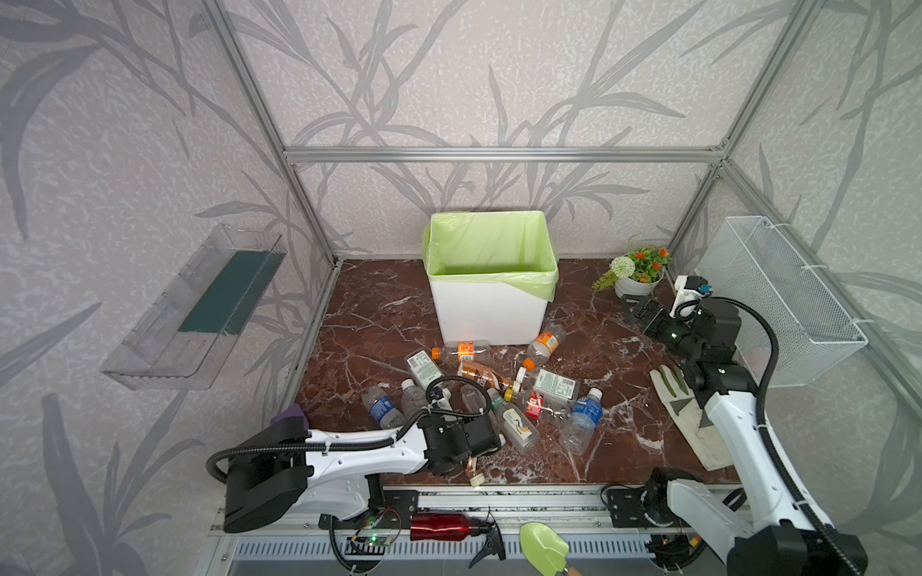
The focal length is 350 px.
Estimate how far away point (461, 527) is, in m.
0.70
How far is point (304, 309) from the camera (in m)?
1.12
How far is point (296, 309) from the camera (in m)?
1.07
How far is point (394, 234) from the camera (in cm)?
120.6
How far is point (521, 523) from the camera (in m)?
0.74
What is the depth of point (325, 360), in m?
0.99
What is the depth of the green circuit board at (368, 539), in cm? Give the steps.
Real size ≈ 9.0 cm
Opposite edges: (345, 539), (391, 539)
Size in the image = 391 - 345 = 46 px
Distance = focal length * real size / size in the image = 350 * 9.0 / 46 = 68.5 cm
